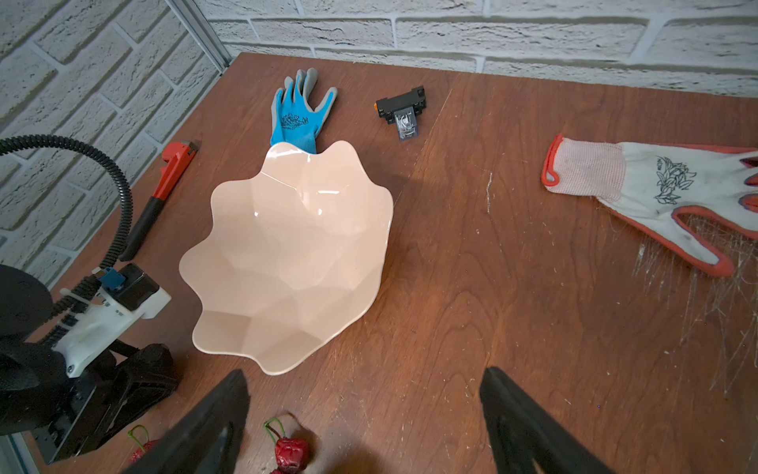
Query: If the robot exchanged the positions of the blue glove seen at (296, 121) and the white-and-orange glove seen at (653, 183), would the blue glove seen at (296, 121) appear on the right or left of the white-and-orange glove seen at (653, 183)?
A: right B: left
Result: A
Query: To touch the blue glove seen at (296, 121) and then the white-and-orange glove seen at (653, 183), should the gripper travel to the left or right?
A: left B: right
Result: B
